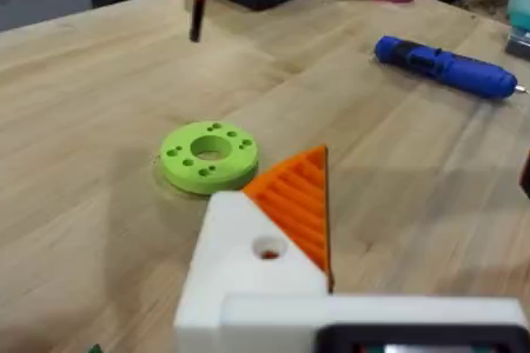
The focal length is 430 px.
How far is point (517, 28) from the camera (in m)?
0.78
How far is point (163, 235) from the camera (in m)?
0.34
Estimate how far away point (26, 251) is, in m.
0.31
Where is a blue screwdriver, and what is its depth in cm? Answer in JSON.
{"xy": [461, 72], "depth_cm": 60.1}
